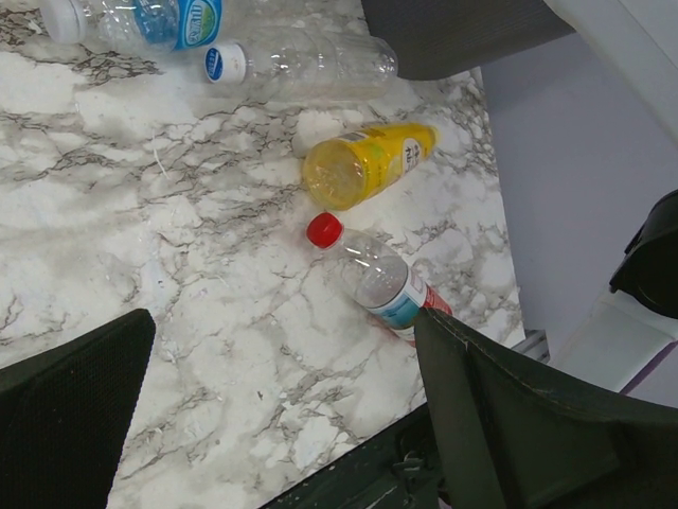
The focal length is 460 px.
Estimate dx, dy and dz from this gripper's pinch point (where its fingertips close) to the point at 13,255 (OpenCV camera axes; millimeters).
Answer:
(-192, -20, 132)

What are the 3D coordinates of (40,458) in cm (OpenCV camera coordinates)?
(-5.6, 3.8, 8.1)

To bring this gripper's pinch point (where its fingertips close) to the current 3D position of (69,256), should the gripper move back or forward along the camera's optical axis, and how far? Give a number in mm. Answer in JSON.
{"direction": "forward", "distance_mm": 155}

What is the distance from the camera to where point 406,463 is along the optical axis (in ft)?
1.70

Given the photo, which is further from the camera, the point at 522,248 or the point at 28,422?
the point at 522,248

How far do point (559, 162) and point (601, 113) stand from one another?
0.277ft

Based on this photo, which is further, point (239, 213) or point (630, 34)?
point (239, 213)

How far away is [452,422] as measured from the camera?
11.7 centimetres

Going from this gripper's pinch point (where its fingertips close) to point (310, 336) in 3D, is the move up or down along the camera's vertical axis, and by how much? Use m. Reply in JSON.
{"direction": "down", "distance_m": 0.060}

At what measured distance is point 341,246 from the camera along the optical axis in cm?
48.9

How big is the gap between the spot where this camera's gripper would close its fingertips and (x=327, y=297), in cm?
32.4

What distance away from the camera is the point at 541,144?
74.3cm

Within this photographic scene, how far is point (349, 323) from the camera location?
1.602 ft

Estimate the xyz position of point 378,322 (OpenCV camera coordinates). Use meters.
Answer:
(0.043, 0.077, 0.521)

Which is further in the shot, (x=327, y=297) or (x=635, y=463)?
(x=327, y=297)

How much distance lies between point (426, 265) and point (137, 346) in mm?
497

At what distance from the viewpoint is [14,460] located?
0.240 feet

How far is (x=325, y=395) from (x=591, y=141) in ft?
1.78

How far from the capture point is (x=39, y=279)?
289 millimetres

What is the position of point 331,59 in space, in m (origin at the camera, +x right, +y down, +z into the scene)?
(-0.008, -0.185, 0.438)

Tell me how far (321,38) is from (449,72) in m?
0.23

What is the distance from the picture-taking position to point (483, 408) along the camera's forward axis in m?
0.10

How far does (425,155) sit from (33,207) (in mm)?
396

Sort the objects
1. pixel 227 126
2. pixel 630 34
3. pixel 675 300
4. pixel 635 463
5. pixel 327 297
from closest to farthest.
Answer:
1. pixel 635 463
2. pixel 630 34
3. pixel 675 300
4. pixel 227 126
5. pixel 327 297

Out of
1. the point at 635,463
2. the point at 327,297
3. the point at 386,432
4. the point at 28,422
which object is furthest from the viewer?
the point at 386,432

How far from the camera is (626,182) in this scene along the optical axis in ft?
2.22

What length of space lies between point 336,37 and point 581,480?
0.45 metres
